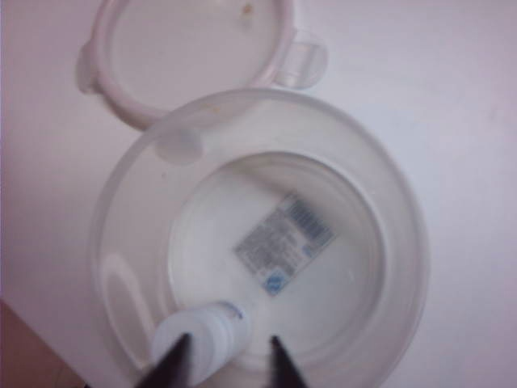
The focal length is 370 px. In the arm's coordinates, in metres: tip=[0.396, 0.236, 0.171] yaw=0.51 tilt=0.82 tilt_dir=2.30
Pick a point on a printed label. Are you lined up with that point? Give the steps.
Printed label: pixel (289, 238)
Spot straight below the gripper: (301, 307)
Gap right in the image ≈ -0.007 m
Gap up in the image ≈ 0.042 m
Image right, in the arm's axes = (cos(yaw), sin(yaw)) = (cos(0.51), sin(0.51)) = (0.873, 0.488)
Image up, in the arm's axes = (-sin(yaw), cos(yaw)) = (-0.488, 0.873)
Move = gap right × image right + gap up × image up = -0.007 × (0.873, 0.488) + 0.042 × (-0.488, 0.873) = (-0.027, 0.033) m
New position = tip + move = (0.396, 0.236) + (-0.027, 0.033) = (0.369, 0.269) m
Distance to move = √((-0.027)² + 0.033²) = 0.043 m
Lined up (within 0.02 m)? 0.043 ≥ 0.02, so no
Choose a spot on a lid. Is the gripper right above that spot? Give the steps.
Lid: pixel (155, 56)
Spot straight below the gripper: (301, 307)
Gap right in the image ≈ -0.114 m
Gap up in the image ≈ 0.186 m
Image right, in the arm's axes = (cos(yaw), sin(yaw)) = (cos(0.51), sin(0.51)) = (0.873, 0.488)
Image up, in the arm's axes = (-sin(yaw), cos(yaw)) = (-0.488, 0.873)
Move = gap right × image right + gap up × image up = -0.114 × (0.873, 0.488) + 0.186 × (-0.488, 0.873) = (-0.190, 0.107) m
New position = tip + move = (0.396, 0.236) + (-0.190, 0.107) = (0.206, 0.343) m
Distance to move = √((-0.190)² + 0.107²) = 0.218 m
Lined up (within 0.02 m)? 0.218 ≥ 0.02, so no
